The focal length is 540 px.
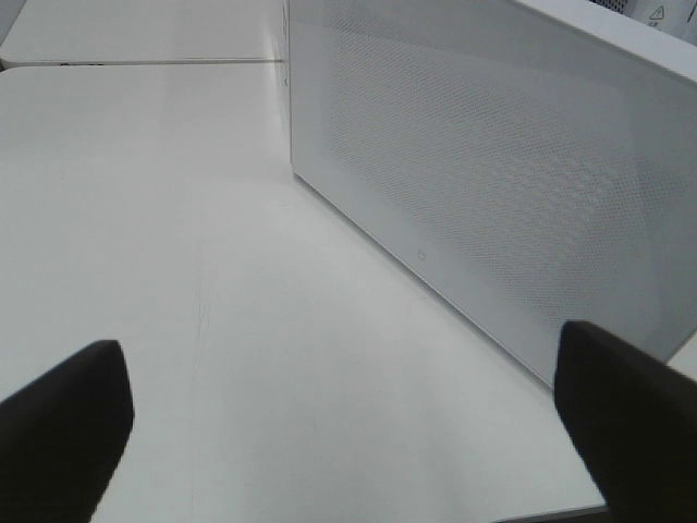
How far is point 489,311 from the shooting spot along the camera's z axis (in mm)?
411

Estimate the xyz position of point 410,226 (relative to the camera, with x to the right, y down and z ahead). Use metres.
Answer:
(0.052, -0.010, 0.437)

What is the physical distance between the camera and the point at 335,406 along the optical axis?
0.39 meters

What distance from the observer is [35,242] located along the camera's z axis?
1.574ft

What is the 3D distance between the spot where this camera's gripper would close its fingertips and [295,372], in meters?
0.29

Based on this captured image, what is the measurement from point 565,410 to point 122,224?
46.0cm

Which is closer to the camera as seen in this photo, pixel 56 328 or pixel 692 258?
pixel 692 258

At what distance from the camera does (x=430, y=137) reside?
0.37 metres

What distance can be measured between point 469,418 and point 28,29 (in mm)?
743

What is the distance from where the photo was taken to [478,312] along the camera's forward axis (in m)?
0.42

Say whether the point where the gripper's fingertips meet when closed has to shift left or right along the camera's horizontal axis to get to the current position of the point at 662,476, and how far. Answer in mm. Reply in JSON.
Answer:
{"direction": "right", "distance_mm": 51}

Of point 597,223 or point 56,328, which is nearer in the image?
point 597,223

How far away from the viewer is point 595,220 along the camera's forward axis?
11.81 inches

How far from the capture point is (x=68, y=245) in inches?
18.83

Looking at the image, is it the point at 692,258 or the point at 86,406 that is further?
the point at 692,258

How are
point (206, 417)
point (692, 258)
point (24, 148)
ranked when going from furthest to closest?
1. point (24, 148)
2. point (206, 417)
3. point (692, 258)

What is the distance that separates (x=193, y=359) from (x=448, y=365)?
19.4cm

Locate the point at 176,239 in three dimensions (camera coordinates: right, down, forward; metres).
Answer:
(-0.154, 0.001, 0.489)

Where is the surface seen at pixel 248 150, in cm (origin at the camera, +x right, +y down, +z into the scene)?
(-10.5, -9.4, 57.9)

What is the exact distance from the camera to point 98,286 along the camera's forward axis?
17.74 inches

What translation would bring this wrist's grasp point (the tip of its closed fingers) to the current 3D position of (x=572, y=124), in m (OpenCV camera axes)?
(0.118, -0.091, 0.163)

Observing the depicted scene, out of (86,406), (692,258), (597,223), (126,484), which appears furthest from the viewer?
(126,484)

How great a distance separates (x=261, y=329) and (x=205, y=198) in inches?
6.46

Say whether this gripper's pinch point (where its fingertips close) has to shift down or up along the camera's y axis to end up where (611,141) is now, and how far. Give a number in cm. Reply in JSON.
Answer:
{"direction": "up", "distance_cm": 8.0}

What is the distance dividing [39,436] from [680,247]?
11.12 inches

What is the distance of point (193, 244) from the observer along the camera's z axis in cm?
48.6
